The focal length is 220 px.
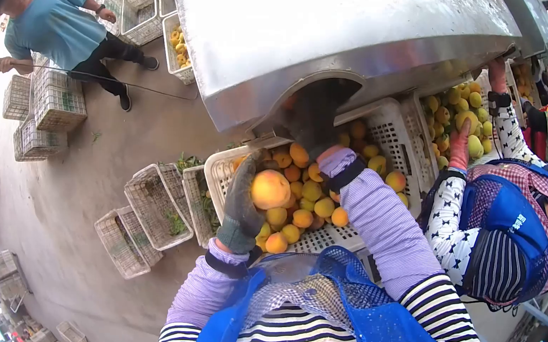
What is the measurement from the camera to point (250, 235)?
0.335 metres

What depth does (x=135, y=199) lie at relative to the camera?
4.371 feet

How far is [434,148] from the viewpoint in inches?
24.86

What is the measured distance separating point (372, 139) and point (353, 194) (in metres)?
0.461

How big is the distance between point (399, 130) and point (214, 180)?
19.93 inches

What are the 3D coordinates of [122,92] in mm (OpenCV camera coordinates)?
(-1260, -643, 1403)

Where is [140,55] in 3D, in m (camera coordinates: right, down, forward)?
(-1.008, -0.869, 1.242)

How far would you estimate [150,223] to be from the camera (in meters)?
1.364

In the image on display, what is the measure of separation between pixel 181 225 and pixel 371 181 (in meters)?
1.562

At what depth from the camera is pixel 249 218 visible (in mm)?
324

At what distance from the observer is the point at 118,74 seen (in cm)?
132.0

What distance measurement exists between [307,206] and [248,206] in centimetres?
41.6

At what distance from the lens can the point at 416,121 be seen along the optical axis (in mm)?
540

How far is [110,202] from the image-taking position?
1724mm

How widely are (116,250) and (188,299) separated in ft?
5.438

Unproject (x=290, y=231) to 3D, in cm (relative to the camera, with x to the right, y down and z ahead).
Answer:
(5.3, 18.8, 65.9)

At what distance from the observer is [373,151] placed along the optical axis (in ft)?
2.118
